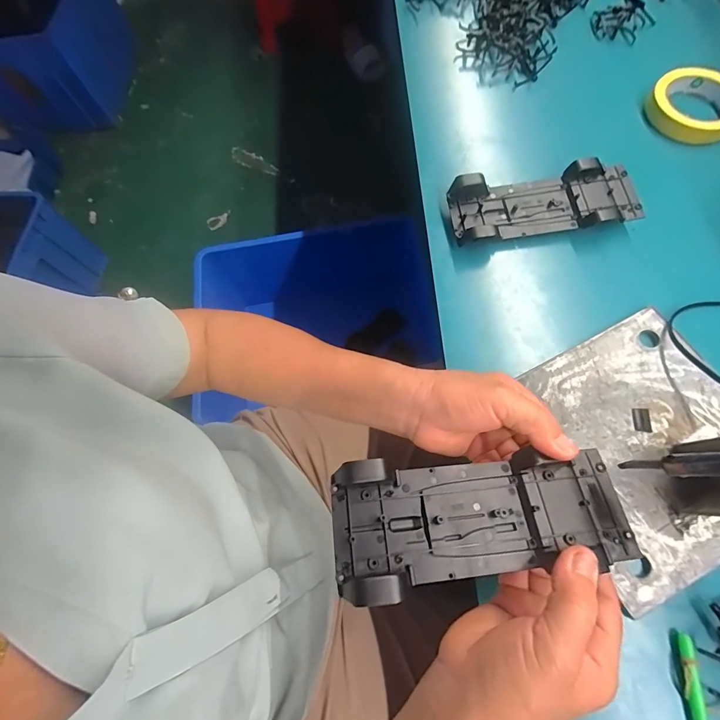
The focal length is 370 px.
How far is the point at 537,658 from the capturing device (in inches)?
7.55

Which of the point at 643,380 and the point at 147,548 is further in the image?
the point at 643,380

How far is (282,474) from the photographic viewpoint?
1.495ft

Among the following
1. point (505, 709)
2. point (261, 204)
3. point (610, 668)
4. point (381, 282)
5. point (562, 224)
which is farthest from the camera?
point (261, 204)

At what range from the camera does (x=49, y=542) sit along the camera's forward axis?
0.180m

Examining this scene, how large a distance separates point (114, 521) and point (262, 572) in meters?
0.128

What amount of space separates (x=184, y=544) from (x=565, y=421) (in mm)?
314

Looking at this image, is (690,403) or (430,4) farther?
(430,4)

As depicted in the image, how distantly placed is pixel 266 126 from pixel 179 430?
135.9 centimetres

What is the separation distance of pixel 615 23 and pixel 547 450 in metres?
0.616

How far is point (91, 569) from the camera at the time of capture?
0.621ft

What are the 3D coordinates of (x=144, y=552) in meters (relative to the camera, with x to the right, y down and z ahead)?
(-0.123, 0.111, 0.212)

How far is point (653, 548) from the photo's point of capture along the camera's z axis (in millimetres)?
289

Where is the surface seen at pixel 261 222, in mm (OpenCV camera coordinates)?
(-401, -557, 1495)

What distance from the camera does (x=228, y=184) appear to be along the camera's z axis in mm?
1446

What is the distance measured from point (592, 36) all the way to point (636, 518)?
611mm

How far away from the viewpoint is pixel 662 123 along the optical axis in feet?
1.477

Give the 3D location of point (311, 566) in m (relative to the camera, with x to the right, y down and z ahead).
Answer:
(-0.048, 0.206, 0.368)

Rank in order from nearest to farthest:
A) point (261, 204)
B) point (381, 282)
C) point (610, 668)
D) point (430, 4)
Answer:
point (610, 668) → point (430, 4) → point (381, 282) → point (261, 204)

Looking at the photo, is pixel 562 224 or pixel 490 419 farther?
pixel 562 224

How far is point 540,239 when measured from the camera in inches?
15.77

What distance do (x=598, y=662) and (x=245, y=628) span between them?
8.53 inches

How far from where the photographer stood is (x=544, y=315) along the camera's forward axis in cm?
37.2
